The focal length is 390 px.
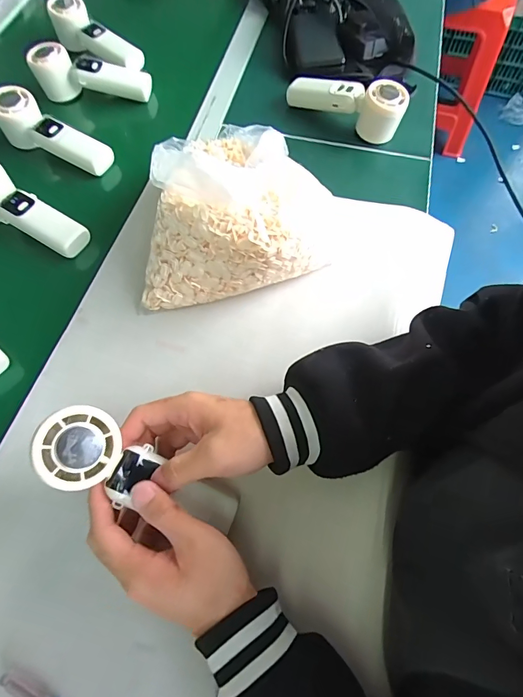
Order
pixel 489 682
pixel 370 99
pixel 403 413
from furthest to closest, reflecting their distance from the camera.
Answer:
pixel 370 99, pixel 403 413, pixel 489 682

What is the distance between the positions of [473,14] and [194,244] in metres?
1.412

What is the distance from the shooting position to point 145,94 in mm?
579

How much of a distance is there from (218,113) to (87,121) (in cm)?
22.6

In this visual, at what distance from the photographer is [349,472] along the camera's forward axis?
32.0cm

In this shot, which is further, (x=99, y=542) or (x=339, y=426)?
(x=339, y=426)

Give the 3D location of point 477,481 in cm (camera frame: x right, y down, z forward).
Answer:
(12.3, 7.6, 22.2)

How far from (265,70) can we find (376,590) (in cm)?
71.0

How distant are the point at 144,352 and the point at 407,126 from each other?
48.2cm

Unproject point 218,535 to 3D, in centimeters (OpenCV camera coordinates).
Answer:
(-3.1, 13.4, 28.1)

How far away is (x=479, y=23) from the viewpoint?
3.878 ft

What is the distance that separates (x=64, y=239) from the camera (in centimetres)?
45.3

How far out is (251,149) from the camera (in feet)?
1.500

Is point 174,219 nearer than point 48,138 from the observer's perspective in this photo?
Yes

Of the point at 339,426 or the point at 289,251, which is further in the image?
the point at 289,251

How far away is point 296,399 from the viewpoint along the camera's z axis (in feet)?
1.011

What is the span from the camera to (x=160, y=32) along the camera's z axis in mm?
857

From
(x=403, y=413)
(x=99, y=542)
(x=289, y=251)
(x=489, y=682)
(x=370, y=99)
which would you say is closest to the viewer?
(x=489, y=682)

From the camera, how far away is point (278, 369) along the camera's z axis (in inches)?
16.24

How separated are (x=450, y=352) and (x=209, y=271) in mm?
232

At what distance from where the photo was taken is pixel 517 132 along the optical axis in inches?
63.19

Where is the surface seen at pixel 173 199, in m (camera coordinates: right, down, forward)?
(-0.090, -0.151, 0.398)

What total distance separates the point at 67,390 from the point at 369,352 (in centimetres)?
29.1
